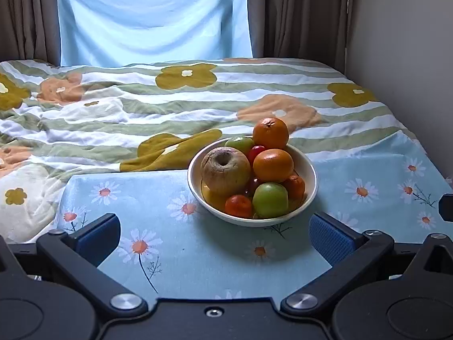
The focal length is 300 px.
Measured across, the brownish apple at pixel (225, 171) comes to 7.4 cm.
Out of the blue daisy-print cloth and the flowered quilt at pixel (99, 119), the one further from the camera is the flowered quilt.
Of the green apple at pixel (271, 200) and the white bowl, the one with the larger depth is the white bowl.
